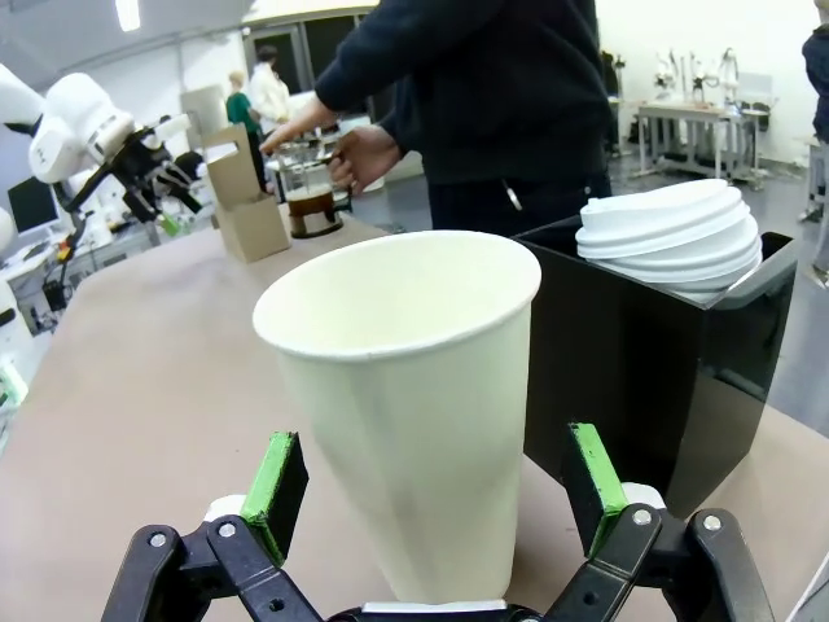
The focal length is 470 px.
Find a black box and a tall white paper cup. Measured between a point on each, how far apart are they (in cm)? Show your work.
Black box: pixel (669, 372), depth ≈ 16.1 cm
Tall white paper cup: pixel (393, 327), depth ≈ 17.0 cm
Difference across the image ≈ 10.6 cm
Depth difference = 17.0 - 16.1 = 0.9 cm
Straight-line distance = sqrt(difference across the image^2 + depth difference^2) = sqrt(10.6^2 + 0.9^2) = 10.6 cm
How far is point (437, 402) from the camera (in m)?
0.117
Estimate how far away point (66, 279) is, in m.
1.861
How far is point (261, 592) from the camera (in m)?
0.073
